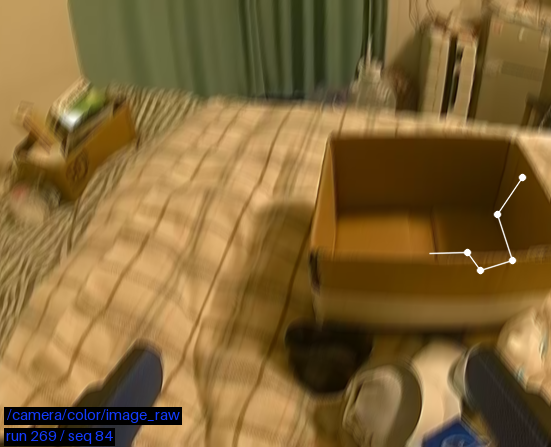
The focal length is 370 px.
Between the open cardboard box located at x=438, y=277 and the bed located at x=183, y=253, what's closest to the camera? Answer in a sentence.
Between the open cardboard box located at x=438, y=277 and the bed located at x=183, y=253, the lens is nearest to the open cardboard box.

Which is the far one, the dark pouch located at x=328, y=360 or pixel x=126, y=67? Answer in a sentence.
Depth comparison of the dark pouch located at x=328, y=360 and pixel x=126, y=67: the farther is pixel x=126, y=67.

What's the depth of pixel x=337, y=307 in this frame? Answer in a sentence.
Pixel x=337, y=307 is at a depth of 30.1cm.

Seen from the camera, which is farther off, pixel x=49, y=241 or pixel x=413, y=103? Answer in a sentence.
Of pixel x=49, y=241 and pixel x=413, y=103, the one farther from the camera is pixel x=413, y=103.

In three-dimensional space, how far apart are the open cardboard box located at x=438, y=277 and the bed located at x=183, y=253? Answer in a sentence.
Taking depth into account, the open cardboard box located at x=438, y=277 and the bed located at x=183, y=253 are 26.9cm apart.

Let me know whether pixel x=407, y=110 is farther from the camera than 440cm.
No

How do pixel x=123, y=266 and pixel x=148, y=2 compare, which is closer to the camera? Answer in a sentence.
Of pixel x=123, y=266 and pixel x=148, y=2, the camera is closer to pixel x=123, y=266.

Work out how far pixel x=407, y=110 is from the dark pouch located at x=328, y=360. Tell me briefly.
Straight-line distance, pixel x=407, y=110 to the dark pouch located at x=328, y=360: 207.1cm.

